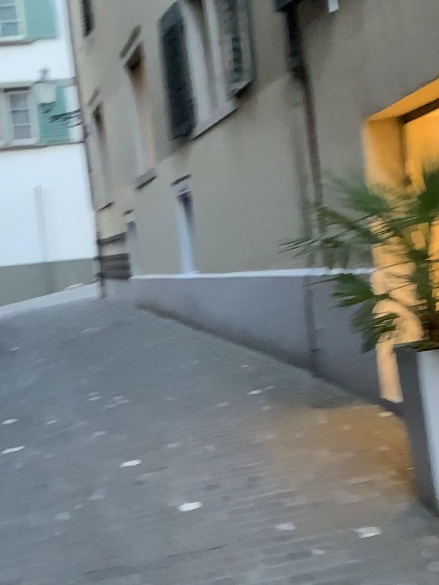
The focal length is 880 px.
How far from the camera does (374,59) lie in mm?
4715

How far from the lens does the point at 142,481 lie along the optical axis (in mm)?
4605

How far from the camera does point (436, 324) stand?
12.2 ft

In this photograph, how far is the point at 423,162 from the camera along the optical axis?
3.96 metres

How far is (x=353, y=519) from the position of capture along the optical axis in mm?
3757

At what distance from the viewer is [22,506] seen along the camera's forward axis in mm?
4378
